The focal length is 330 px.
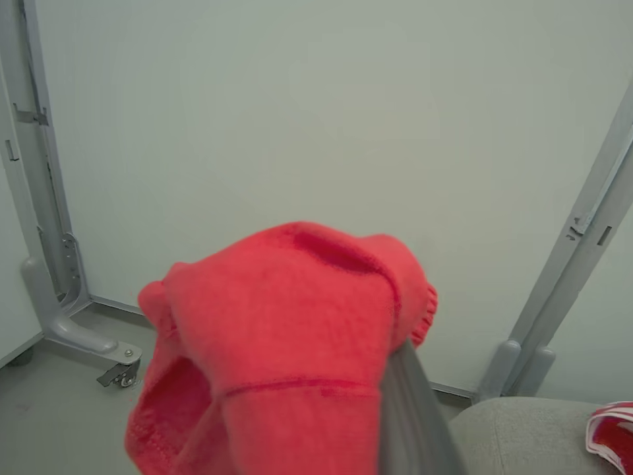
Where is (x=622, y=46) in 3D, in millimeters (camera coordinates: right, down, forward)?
(417, -262, 389)

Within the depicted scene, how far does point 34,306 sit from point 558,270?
0.996 m

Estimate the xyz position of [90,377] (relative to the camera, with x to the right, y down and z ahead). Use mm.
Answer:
(-481, 298, 709)

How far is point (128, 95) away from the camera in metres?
0.588

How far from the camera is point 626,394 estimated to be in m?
0.590

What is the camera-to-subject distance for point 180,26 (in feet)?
1.692

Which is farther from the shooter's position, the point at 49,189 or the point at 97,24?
the point at 49,189

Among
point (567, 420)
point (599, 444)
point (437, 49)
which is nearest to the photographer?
point (599, 444)

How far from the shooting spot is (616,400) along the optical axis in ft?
1.968

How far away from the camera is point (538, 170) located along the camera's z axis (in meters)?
0.481

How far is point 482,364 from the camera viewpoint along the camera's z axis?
64.1 centimetres

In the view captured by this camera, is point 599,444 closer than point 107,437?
Yes

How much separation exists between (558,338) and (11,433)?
102.4 centimetres

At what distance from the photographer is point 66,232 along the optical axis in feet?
2.438

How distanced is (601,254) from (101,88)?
923 millimetres

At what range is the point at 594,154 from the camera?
454 millimetres

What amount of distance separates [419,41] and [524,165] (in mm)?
251
